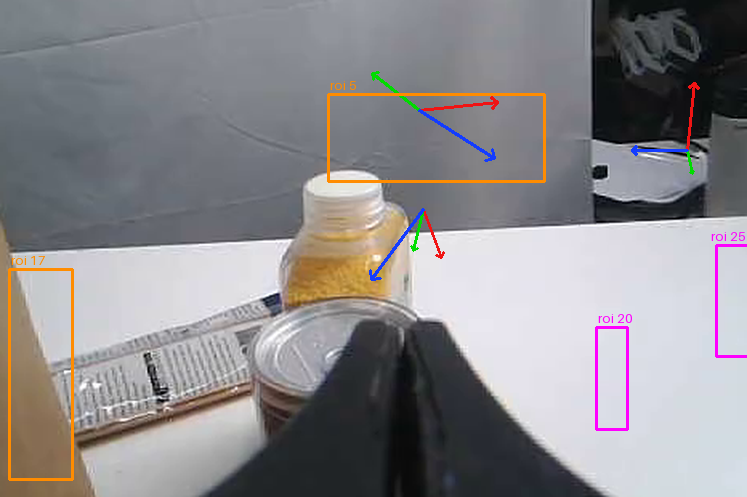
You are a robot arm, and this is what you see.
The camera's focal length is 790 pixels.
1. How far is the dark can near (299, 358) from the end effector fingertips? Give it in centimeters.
20.3
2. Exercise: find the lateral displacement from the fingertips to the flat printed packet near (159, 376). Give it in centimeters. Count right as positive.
-13.9
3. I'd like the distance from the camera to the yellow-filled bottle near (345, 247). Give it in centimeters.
38.3
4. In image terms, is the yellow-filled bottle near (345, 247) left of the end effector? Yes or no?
yes
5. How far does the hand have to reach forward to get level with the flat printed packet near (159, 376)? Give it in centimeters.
31.9
